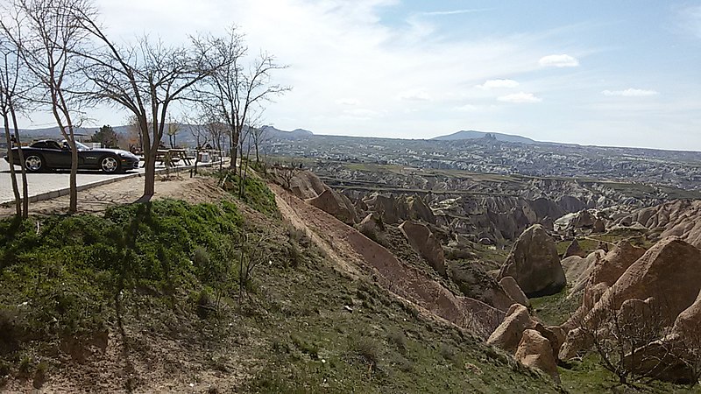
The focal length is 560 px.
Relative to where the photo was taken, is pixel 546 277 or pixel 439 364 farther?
pixel 546 277

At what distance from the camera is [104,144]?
41.7m

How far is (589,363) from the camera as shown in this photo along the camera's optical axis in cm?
2391

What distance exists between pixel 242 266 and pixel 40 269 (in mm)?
5214

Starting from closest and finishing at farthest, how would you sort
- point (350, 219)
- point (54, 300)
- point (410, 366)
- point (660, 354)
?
point (54, 300) < point (410, 366) < point (660, 354) < point (350, 219)

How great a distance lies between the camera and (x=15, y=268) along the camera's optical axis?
9.47 meters

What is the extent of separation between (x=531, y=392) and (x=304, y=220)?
16.0 meters

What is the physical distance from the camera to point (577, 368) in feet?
77.7

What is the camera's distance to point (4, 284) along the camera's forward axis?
893cm

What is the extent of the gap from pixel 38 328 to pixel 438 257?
89.7ft

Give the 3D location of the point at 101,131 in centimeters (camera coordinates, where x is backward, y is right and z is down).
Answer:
(-5128, -2276, -596)

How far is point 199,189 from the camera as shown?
20.8 meters

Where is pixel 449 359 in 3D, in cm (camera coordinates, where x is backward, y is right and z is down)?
(-1534, 269, 444)

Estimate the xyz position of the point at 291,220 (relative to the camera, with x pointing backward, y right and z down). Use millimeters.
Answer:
(-26641, -2805, 1101)

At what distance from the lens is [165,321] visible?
33.1ft

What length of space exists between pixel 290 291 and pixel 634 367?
49.7ft

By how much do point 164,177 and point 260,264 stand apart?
9076 millimetres

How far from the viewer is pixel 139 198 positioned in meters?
15.9

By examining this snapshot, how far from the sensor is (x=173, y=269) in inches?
477

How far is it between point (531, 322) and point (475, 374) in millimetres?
10814

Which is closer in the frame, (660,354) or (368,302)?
(368,302)

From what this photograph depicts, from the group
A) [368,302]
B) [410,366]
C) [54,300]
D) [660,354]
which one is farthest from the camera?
[660,354]

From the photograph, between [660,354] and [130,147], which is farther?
[130,147]
